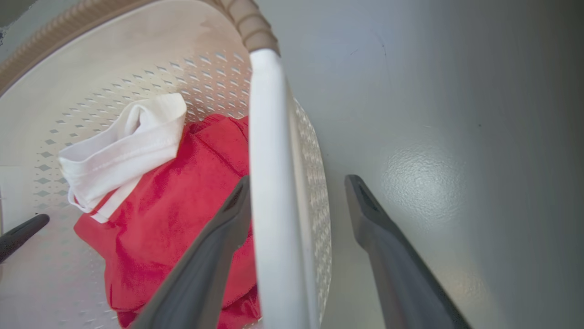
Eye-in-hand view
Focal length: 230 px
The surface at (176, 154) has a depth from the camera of 16.6 cm.
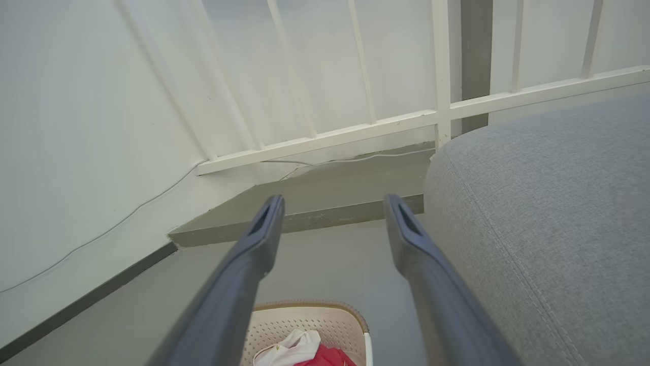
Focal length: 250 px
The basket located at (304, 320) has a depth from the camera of 44.5 cm.
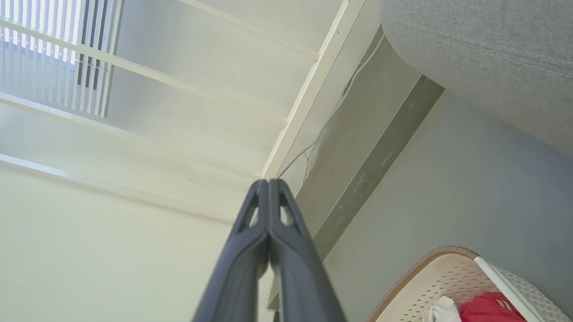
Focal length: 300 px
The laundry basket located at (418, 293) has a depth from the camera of 44.6 cm.
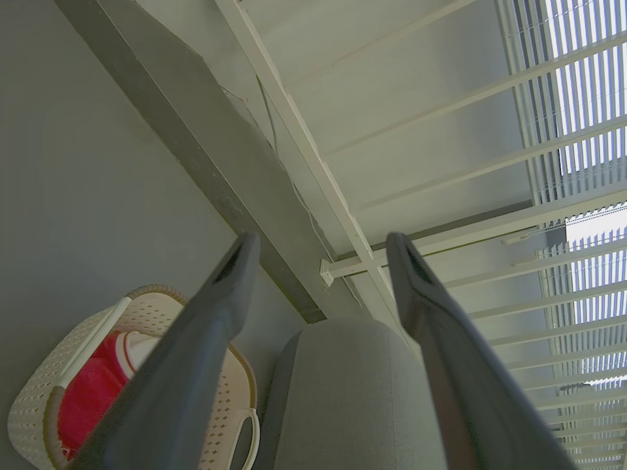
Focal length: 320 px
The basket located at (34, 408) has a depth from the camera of 29.1 cm.
